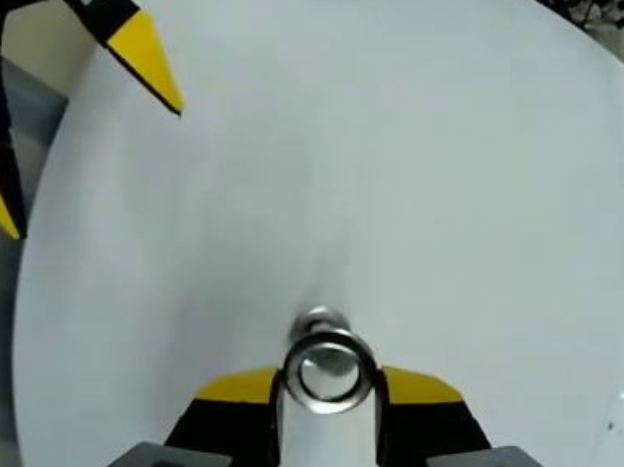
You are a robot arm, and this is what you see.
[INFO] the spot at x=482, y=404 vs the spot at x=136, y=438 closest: The spot at x=136, y=438
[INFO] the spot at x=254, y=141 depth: 22.3 cm
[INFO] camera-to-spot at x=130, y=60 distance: 12.0 cm
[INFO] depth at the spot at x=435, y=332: 22.1 cm
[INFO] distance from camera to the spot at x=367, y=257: 22.2 cm
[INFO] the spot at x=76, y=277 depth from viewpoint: 19.9 cm
